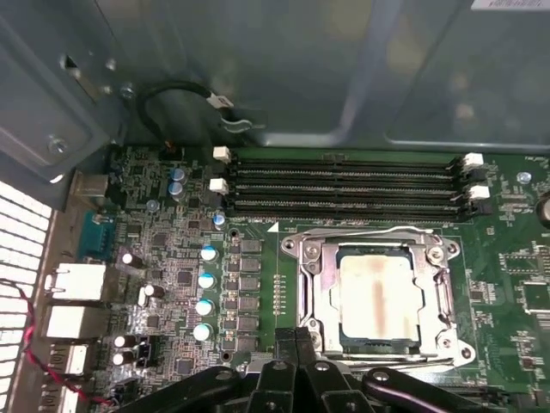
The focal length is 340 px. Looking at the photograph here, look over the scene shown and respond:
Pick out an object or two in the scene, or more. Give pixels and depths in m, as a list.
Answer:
- dark metal-framed socket [307, 288]: 0.184 m
- cpu [378, 297]: 0.180 m

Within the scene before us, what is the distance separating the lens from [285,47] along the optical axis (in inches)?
5.68

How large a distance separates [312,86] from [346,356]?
13.7cm

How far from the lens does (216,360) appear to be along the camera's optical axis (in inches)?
6.98

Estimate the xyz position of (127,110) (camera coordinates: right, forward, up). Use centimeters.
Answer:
(-7.5, 17.5, 5.1)

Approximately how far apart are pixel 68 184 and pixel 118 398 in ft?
0.353

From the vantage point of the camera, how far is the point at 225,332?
18.1 centimetres

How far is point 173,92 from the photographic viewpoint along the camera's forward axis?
0.168 metres

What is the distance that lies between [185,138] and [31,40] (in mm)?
99

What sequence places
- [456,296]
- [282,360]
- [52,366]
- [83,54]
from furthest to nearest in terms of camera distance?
[456,296] → [52,366] → [83,54] → [282,360]

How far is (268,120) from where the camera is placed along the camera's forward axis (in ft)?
0.645

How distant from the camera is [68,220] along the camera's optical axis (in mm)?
174

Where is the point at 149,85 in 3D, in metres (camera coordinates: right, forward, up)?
(-0.060, 0.164, 0.060)

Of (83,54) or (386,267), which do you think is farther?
(386,267)

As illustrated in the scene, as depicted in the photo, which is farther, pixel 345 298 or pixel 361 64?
pixel 345 298

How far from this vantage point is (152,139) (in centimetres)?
20.7

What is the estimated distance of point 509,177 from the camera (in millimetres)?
211
